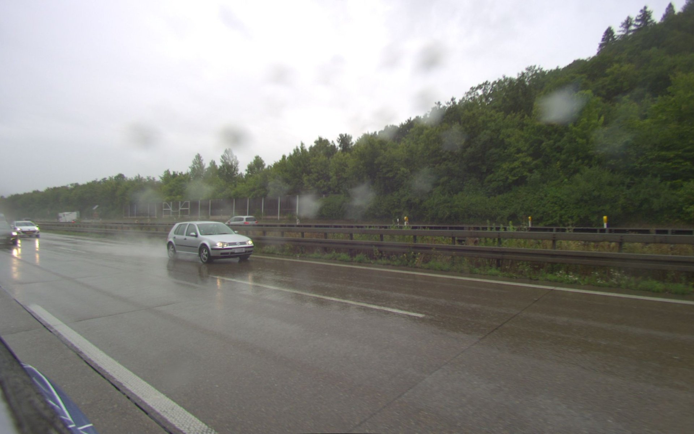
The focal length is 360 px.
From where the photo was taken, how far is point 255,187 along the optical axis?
194ft

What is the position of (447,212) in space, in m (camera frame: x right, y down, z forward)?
(10.62, -0.32, 36.20)

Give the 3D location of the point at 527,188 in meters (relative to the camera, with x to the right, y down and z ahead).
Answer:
(17.74, -2.48, 34.49)

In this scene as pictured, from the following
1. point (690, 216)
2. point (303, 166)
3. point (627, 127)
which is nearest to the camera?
point (690, 216)

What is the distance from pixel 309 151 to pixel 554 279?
57.4 metres

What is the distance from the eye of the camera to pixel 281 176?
5565cm

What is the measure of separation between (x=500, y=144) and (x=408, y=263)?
29889mm

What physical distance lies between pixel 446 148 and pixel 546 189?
460 inches

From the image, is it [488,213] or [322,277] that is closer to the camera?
[322,277]

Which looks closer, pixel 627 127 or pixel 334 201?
pixel 627 127

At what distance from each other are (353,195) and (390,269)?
113ft

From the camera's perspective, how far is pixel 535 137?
35.0 metres

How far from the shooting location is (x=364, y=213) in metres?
43.7

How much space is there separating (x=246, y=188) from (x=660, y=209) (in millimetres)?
52641

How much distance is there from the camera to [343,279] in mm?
12921

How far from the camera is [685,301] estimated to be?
6944 millimetres

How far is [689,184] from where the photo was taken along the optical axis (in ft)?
94.1

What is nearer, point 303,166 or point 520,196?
point 520,196

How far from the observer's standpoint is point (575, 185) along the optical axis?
2959 centimetres

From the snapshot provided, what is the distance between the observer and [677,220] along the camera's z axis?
25868 millimetres

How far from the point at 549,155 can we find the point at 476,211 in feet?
26.2

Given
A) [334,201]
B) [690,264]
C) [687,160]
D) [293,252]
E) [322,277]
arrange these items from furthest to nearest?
[334,201], [687,160], [293,252], [322,277], [690,264]

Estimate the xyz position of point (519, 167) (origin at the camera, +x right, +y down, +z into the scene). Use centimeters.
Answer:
(1628, -423, 3289)
